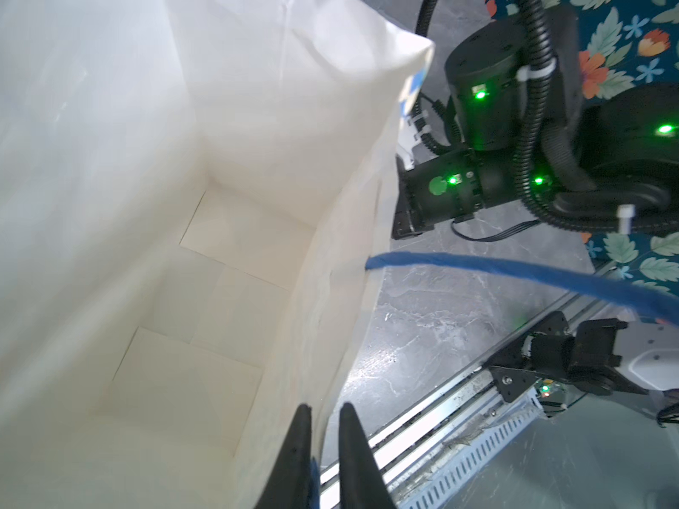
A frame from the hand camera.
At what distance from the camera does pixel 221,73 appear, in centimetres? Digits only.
17.7

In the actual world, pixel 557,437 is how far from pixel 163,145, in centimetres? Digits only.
69.3

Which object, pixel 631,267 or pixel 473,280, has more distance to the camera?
pixel 631,267

